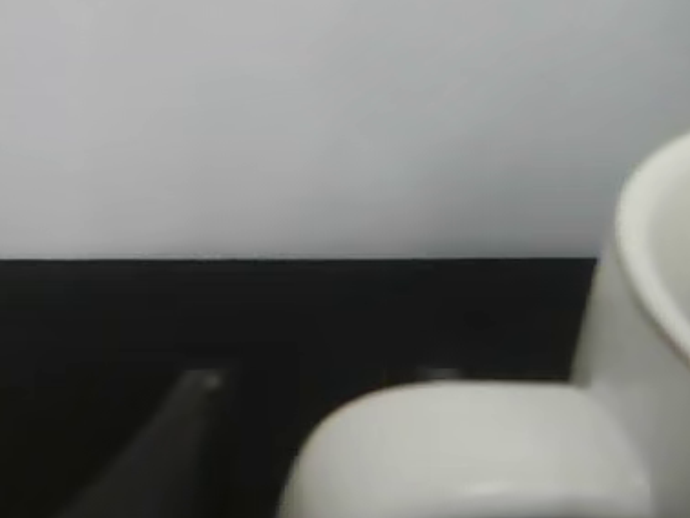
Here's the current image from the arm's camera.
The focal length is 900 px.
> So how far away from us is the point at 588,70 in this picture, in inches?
8.2 inches
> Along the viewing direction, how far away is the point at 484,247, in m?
0.231 metres
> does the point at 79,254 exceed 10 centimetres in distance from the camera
Yes
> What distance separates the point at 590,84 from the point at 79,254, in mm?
132 millimetres
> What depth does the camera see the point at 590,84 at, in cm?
21.0 centimetres
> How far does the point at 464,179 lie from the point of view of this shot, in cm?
22.1 centimetres
